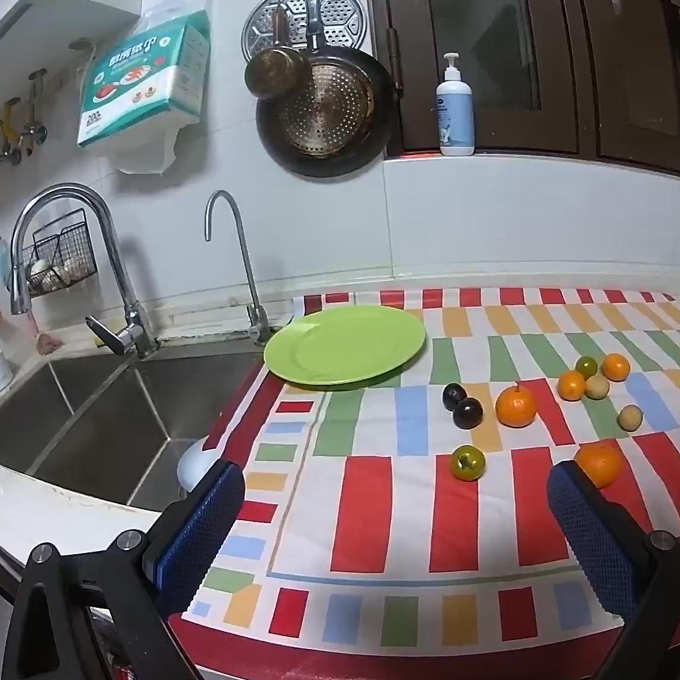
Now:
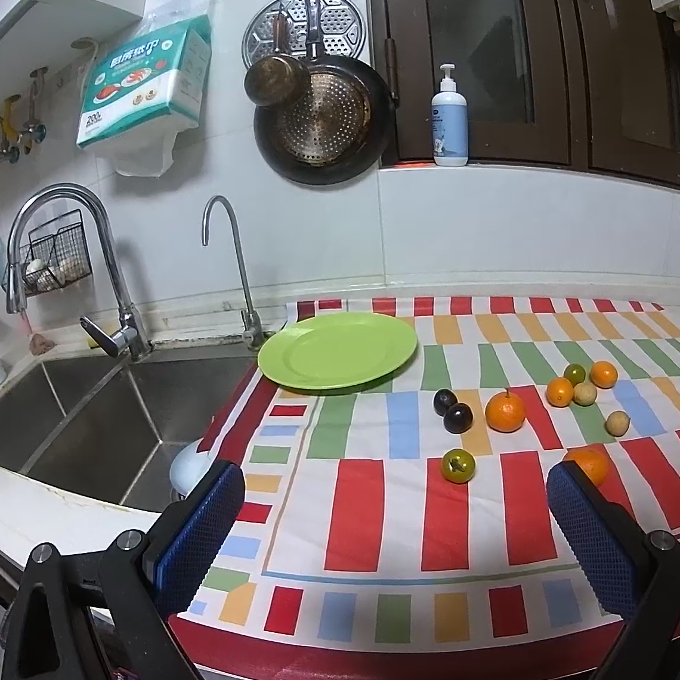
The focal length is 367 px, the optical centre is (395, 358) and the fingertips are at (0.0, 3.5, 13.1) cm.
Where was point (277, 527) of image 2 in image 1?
[282, 526]
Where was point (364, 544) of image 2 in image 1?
[370, 544]
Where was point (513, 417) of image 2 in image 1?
[523, 412]
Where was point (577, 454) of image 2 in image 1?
[589, 450]
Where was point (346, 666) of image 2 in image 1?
[351, 669]
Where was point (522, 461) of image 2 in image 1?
[533, 457]
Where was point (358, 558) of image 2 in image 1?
[364, 558]
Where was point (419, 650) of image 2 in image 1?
[426, 653]
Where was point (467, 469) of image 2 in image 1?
[477, 466]
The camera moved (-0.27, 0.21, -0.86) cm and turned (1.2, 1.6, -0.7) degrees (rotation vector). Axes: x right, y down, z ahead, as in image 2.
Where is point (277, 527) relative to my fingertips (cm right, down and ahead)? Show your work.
In image 1: (282, 526)
Lens distortion: too large to triangulate
Depth by eye ≈ 26.3 cm
Right of the camera ≈ -9.6 cm
Down from the camera ≈ 13.6 cm
From the fingertips = (right, down, depth) - fingertips = (-9.6, 13.6, 26.3) - (0.0, 3.5, 13.1) = (-9.6, 10.1, 13.2) cm
Would the fingertips close on that exact spot? no
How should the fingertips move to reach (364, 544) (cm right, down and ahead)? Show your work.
In image 1: (370, 544)
Lens distortion: noticeable, but triangulation still works here
Without the rotation = (370, 544) rotated by (-1.2, -1.6, 0.7) degrees = (357, 554)
Shift in y = 554 - 544 = 10 px
Pixels from centre = 554 - 358 = 196 px
Depth = (focal length · move down - pixels from centre · move ahead) / shift = (367 · 0.21 - 196 · (-0.86)) / 10 = (77.07 - (-168.56)) / 10 = 245.63 / 10 = 24.6 cm
Right of the camera ≈ -2.3 cm
Down from the camera ≈ 13.7 cm
From the fingertips = (right, down, depth) - fingertips = (-2.3, 13.7, 24.6) - (0.0, 3.5, 13.1) = (-2.3, 10.2, 11.5) cm
Would the fingertips close on that exact spot? no
